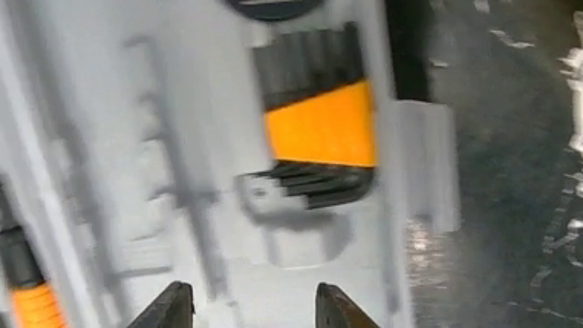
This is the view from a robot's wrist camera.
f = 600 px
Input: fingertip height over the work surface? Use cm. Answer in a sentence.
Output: The fingertips are 8.6 cm off the work surface.
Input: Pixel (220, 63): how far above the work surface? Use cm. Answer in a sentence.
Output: Measured up from the work surface, pixel (220, 63) is at 1.8 cm.
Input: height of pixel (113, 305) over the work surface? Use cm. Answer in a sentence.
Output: Pixel (113, 305) is 1.6 cm above the work surface.
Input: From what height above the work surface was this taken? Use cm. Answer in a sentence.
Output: The camera is 21.4 cm above the work surface.
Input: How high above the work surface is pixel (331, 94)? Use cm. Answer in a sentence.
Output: Relative to the work surface, the height of pixel (331, 94) is 2.0 cm.
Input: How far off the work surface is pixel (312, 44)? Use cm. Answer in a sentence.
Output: Measured up from the work surface, pixel (312, 44) is at 1.7 cm.
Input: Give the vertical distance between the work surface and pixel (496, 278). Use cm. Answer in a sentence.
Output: Measured up from the work surface, pixel (496, 278) is at 0.0 cm.
